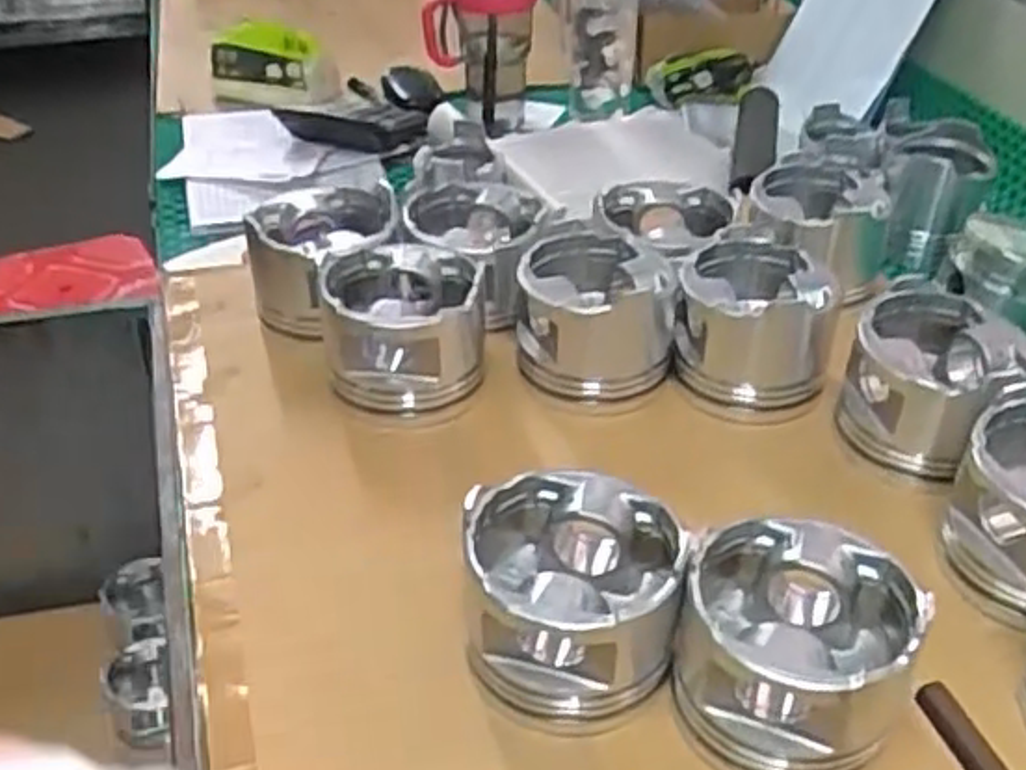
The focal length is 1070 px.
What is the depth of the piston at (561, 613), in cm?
49.5
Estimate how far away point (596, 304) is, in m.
0.650
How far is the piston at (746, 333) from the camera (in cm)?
68.5
